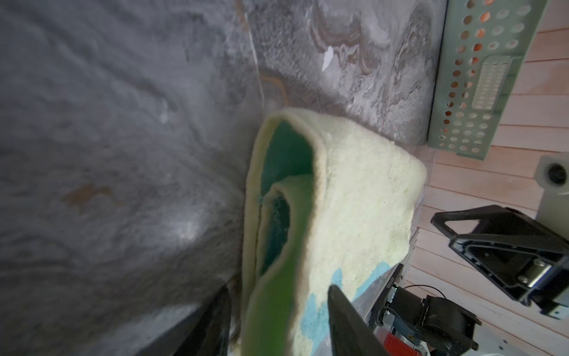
Operator: The pale green perforated tray at [490, 28], left or right of the fingertips, and how much? Answer in cm.
Robot: 24.6 cm to the right, more or less.
Operator: What's the depth of the pale green perforated tray at [490, 28] in this frame? Answer in cm.
Robot: Maybe 22.8 cm.
